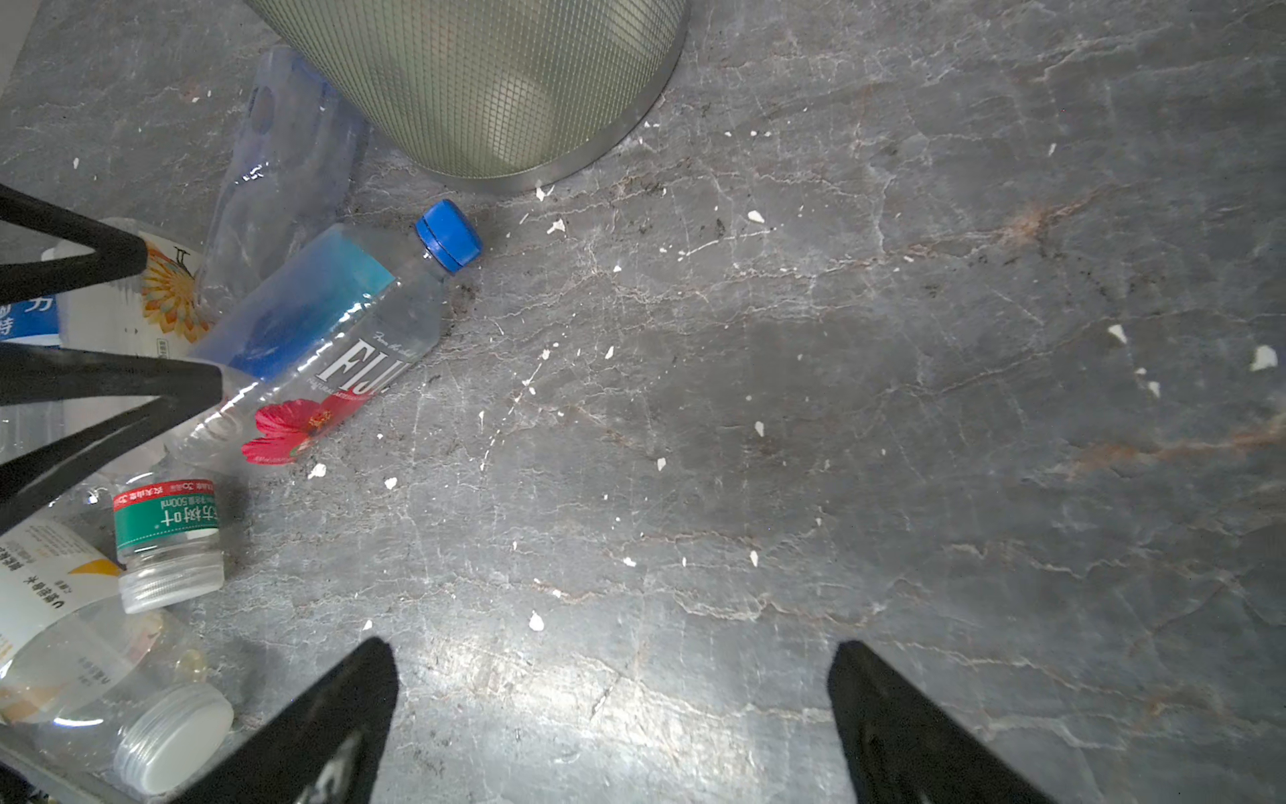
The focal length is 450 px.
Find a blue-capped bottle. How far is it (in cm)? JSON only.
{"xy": [341, 319], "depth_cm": 21.5}
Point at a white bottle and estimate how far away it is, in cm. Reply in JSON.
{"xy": [109, 699], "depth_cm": 22.3}
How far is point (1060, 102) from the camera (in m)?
0.213
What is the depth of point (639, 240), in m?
0.250
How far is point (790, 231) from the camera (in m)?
0.232
